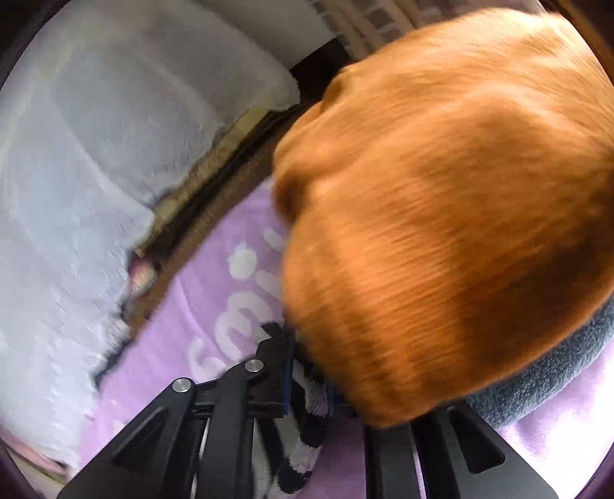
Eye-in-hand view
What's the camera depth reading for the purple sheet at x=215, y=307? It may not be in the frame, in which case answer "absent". about 213mm
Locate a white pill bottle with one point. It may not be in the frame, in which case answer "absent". absent
